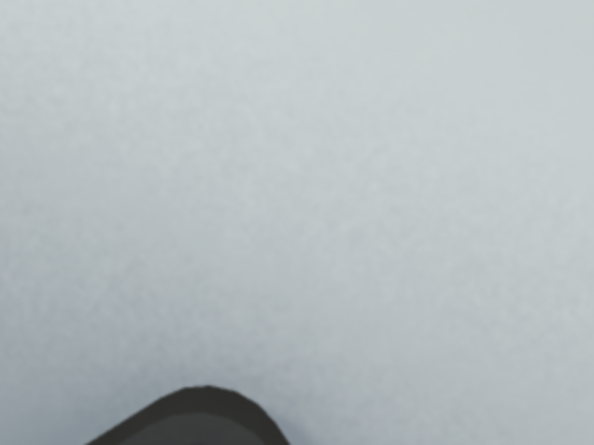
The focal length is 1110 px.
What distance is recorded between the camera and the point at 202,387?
176mm

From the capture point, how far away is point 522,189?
0.172 metres

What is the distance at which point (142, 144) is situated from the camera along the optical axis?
0.171 metres

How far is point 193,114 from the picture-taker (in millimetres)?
170

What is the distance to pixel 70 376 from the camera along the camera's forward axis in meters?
0.178
